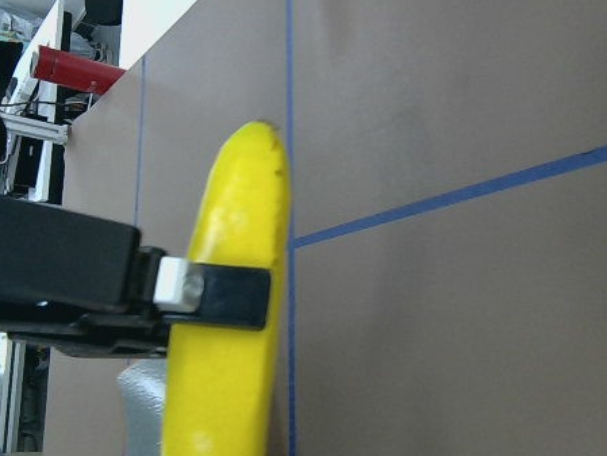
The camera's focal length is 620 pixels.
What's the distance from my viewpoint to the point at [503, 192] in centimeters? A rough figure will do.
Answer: 45 cm
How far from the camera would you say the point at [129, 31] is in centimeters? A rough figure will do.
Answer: 138 cm
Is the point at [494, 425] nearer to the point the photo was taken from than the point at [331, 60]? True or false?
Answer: true
